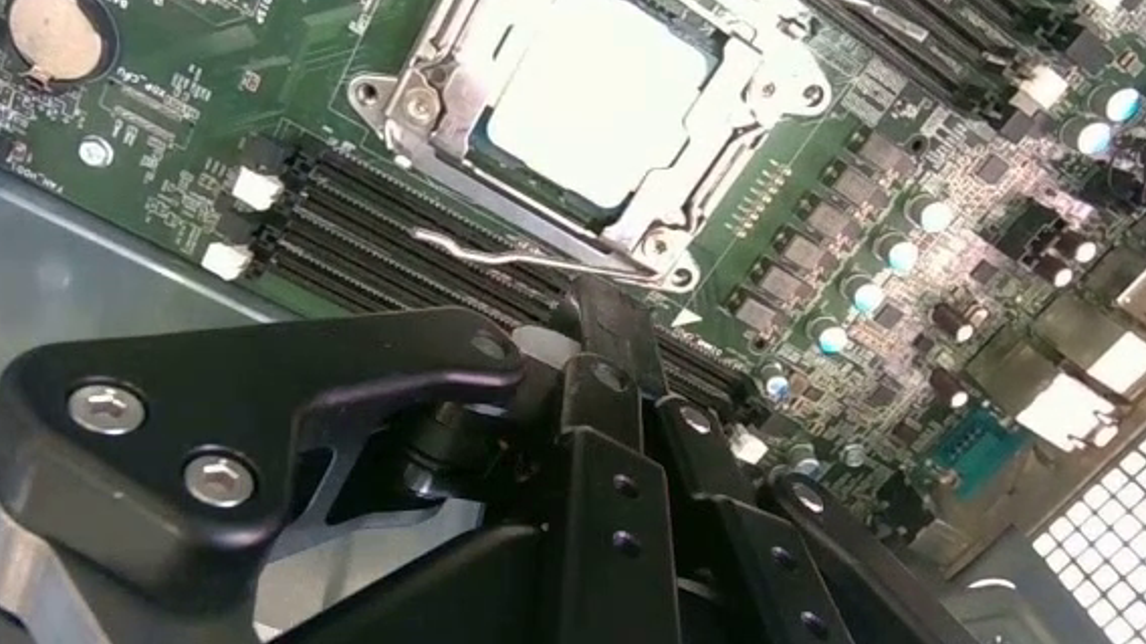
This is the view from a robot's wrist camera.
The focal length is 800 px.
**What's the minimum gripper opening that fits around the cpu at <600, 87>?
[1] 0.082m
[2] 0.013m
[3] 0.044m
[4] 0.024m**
[3]

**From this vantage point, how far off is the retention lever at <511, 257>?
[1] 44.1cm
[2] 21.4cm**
[2]

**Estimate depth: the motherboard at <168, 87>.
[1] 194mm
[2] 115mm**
[1]

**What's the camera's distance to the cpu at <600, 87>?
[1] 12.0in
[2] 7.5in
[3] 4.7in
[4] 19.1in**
[2]

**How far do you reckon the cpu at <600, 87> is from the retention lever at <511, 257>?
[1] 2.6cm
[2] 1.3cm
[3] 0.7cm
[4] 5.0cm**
[4]

